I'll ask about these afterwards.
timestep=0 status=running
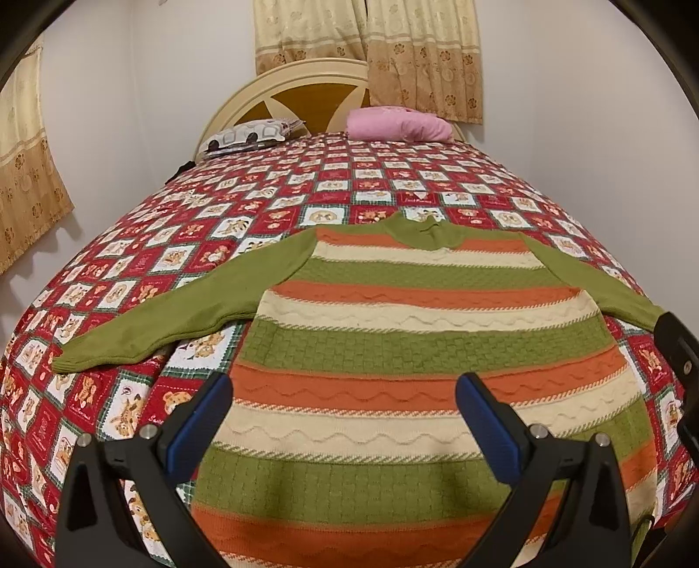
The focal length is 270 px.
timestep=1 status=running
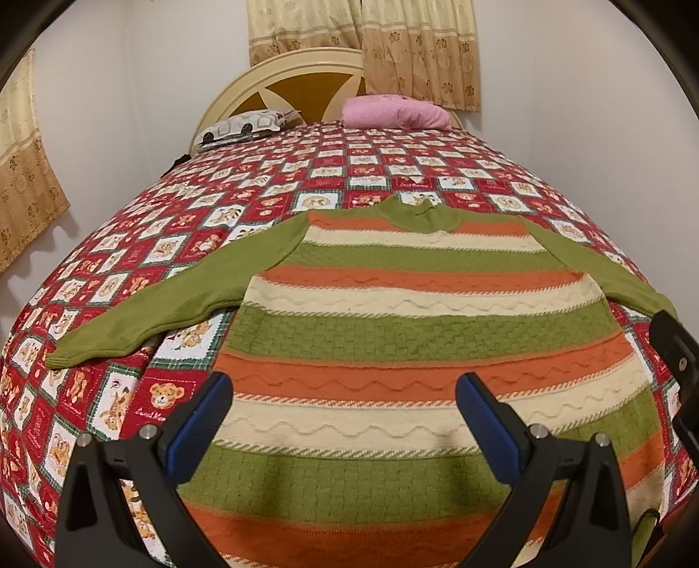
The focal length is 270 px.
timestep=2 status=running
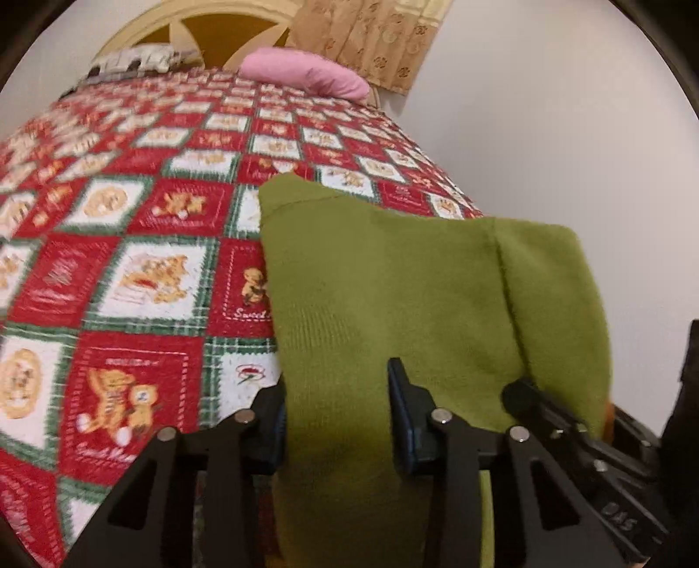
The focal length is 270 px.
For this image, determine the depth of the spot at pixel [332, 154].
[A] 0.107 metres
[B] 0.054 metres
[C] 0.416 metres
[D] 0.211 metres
C
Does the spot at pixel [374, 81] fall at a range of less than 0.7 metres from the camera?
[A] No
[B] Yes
A
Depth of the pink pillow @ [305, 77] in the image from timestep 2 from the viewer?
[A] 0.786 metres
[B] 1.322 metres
A
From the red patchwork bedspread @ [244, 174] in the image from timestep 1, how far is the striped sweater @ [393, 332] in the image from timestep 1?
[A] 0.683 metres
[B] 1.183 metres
A
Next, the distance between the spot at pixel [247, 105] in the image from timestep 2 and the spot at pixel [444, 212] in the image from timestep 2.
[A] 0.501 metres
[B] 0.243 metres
A
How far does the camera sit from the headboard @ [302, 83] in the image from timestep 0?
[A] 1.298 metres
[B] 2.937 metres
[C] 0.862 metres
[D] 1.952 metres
A
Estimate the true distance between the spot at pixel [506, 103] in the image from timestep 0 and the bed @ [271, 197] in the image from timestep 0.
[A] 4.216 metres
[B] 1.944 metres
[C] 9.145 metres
B
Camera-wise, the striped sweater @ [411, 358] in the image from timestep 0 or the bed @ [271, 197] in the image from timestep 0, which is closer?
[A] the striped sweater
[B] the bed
A
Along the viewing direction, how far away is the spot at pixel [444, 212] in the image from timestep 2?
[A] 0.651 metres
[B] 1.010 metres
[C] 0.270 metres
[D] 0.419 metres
D
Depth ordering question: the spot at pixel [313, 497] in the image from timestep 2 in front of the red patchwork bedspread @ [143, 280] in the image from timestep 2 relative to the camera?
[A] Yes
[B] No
A
